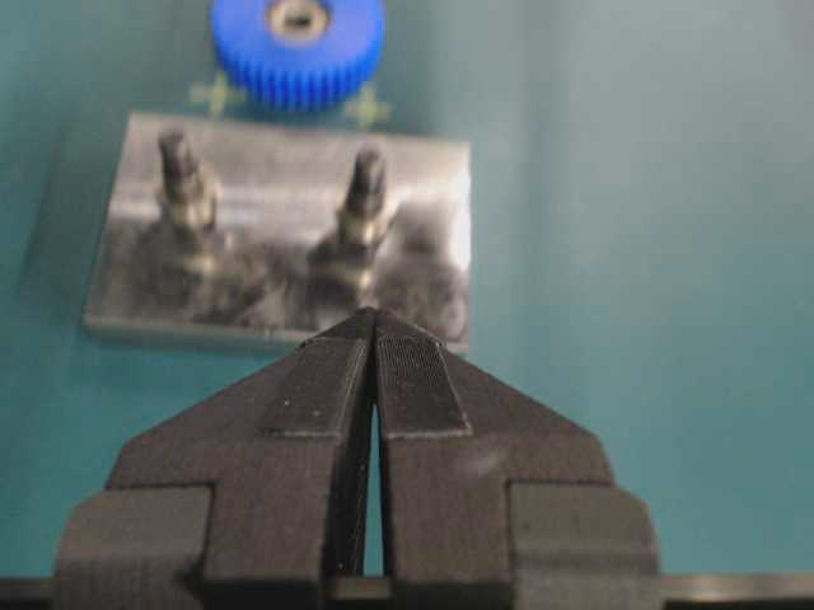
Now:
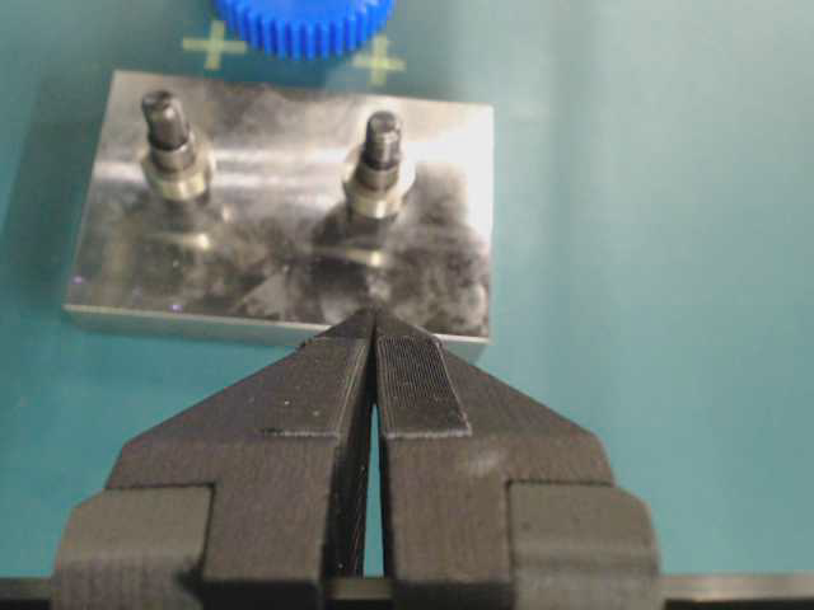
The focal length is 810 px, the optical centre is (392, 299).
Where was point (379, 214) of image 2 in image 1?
[368, 236]
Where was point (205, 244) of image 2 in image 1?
[211, 265]
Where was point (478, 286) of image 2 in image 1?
[458, 300]
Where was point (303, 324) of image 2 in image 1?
[300, 333]
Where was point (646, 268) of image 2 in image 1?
[610, 286]
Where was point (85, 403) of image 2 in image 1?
[102, 409]
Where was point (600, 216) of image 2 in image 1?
[567, 240]
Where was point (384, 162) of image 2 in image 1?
[371, 186]
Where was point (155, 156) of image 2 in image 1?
[169, 185]
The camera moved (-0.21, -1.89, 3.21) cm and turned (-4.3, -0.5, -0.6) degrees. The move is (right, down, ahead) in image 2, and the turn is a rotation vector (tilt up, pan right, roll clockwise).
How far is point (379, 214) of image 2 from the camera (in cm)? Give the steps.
In image 1: (368, 236)
Lens distortion: small
With the camera's turn undone = (368, 236) rotated by (4.3, 0.5, 0.6) degrees = (376, 174)
Shift in y = 174 - 214 = -40 px
Pixels from centre = 174 - 299 = -125 px
Depth = (focal length * move down - pixels from centre * move ahead) / shift = (810 * (-1.89) - (-125) * 3.21) / (-40) = (-1530.9 - (-401.25)) / (-40) = -1129.65 / (-40) = 28.2 cm
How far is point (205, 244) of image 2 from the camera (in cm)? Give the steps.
In image 1: (211, 265)
Lens distortion: small
With the camera's turn undone = (211, 265) rotated by (4.3, 0.5, 0.6) degrees = (218, 202)
Shift in y = 202 - 244 = -42 px
Pixels from centre = 202 - 299 = -97 px
Depth = (focal length * move down - pixels from centre * move ahead) / shift = (810 * (-1.89) - (-97) * 3.21) / (-42) = (-1530.9 - (-311.37)) / (-42) = -1219.53 / (-42) = 29.0 cm
